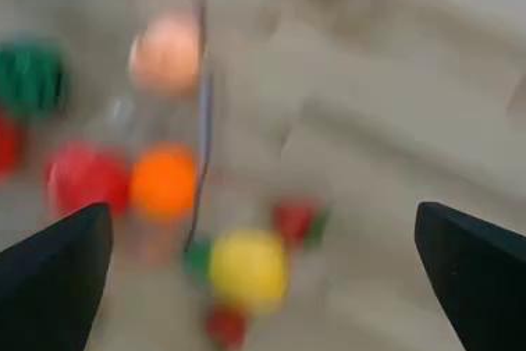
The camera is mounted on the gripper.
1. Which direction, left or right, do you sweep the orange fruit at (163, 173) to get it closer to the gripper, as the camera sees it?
Right
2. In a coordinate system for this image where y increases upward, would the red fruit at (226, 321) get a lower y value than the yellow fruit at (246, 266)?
Yes
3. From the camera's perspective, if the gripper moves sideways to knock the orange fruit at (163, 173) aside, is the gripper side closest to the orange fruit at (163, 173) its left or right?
Left
